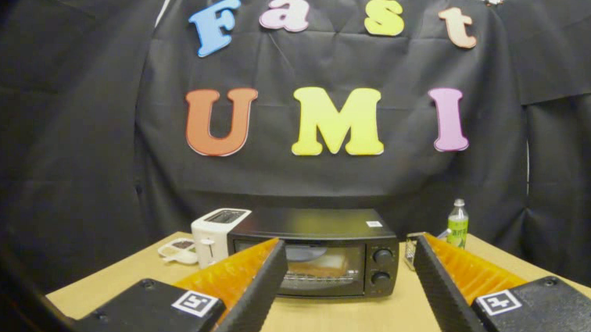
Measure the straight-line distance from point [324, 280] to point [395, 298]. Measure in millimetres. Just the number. 159
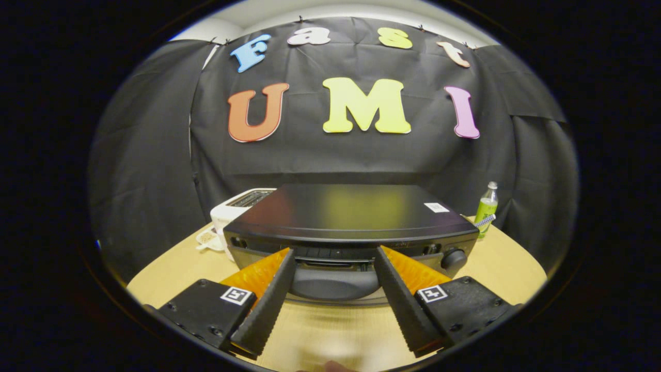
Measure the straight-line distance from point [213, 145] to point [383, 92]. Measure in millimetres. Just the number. 813
